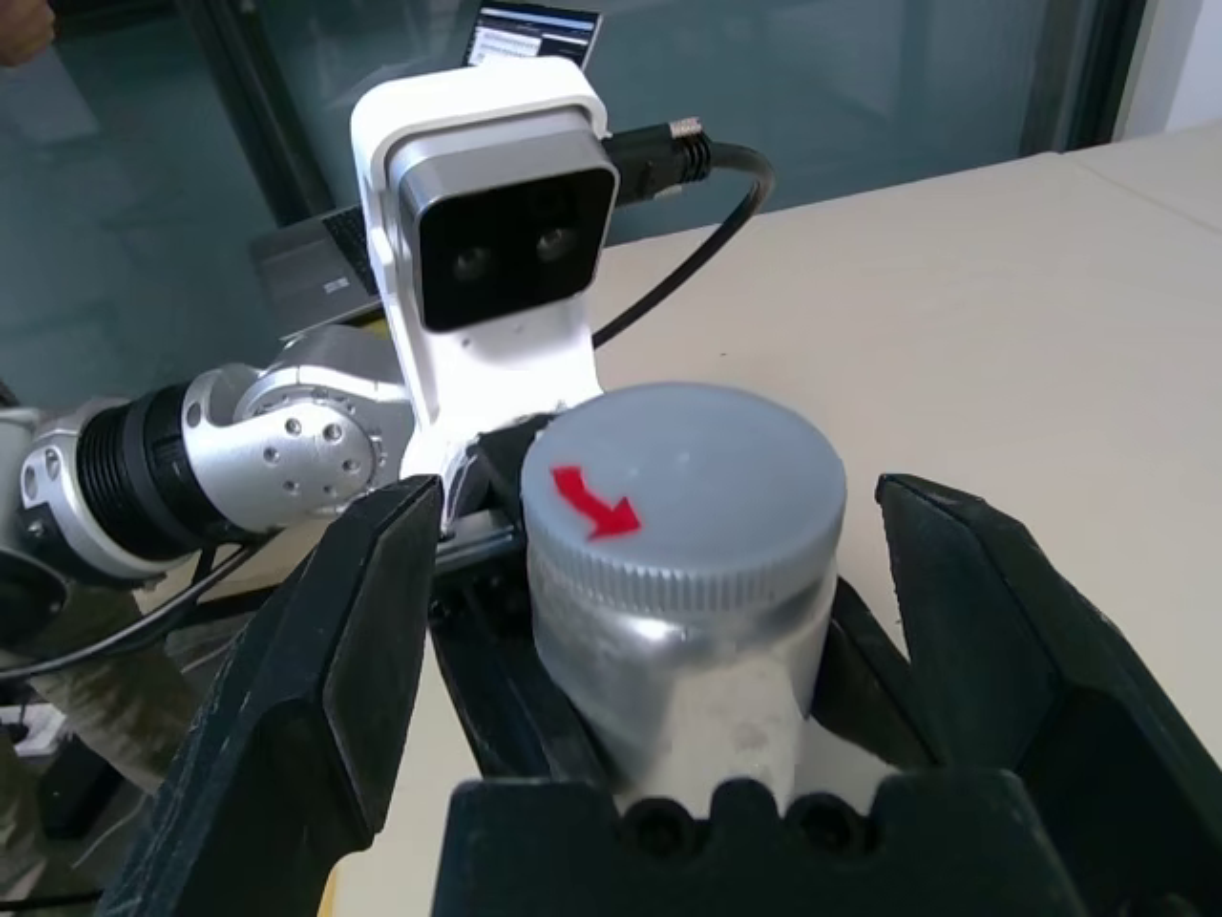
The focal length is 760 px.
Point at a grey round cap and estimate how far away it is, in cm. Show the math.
Location: (680, 497)
Edge pixels: (524, 500), (844, 500)
Size in pixels = 844 − 524 = 320 px
Real size ≈ 4.6 cm
Distance from the camera = focal length × real size ÷ size in pixels = 760 × 4.6 ÷ 320 = 10.9 cm
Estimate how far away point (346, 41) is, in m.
0.798
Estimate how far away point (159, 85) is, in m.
0.797
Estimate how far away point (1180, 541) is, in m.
0.321
